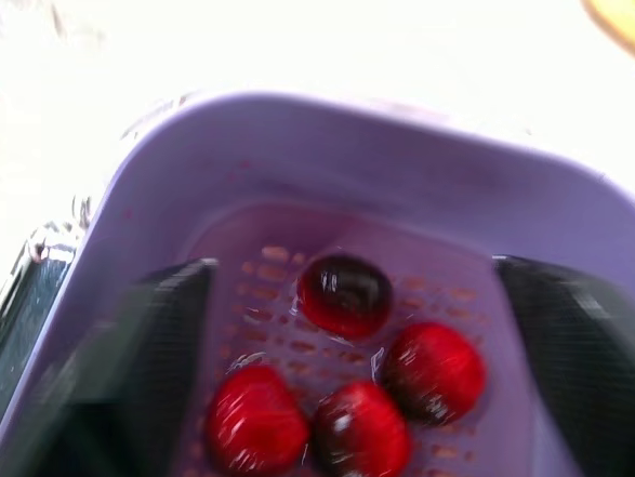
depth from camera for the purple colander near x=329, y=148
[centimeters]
12.0cm.
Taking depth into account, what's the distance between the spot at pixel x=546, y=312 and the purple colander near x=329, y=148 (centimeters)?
6.9cm.
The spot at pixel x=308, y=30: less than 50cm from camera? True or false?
True.
